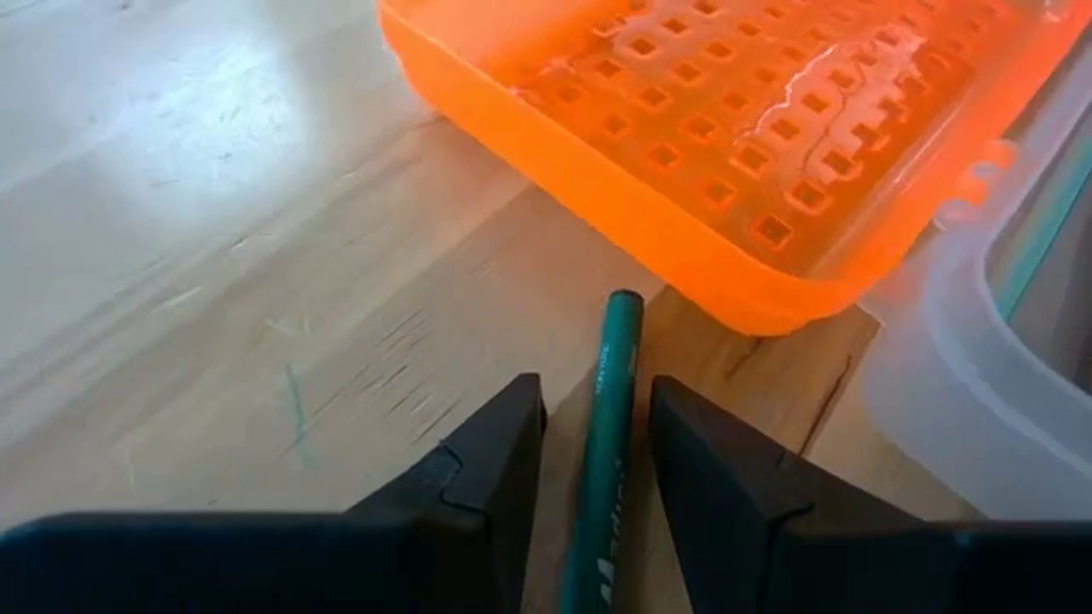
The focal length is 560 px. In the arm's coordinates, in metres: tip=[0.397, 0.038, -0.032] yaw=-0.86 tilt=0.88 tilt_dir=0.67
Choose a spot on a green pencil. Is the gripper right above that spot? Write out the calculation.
Green pencil: pixel (613, 410)
Spot straight below the gripper: (601, 408)
Offset right in the image ~ 0.002 m
Offset up in the image ~ -0.004 m
Image right, in the arm's axes = (cos(yaw), sin(yaw)) = (cos(-0.86), sin(-0.86)) = (0.652, -0.758)
Image up, in the arm's axes = (-sin(yaw), cos(yaw)) = (0.758, 0.652)
Move = offset right * image right + offset up * image up = 0.002 * (0.652, -0.758) + (-0.004) * (0.758, 0.652) = (-0.002, -0.004) m
Target = tip + move = (0.397, 0.038) + (-0.002, -0.004) = (0.395, 0.034) m
Length of the move = sqrt((-0.002)**2 + (-0.004)**2) = 0.004 m
Lined up (within 0.02 m)? 0.004 < 0.02, so yes
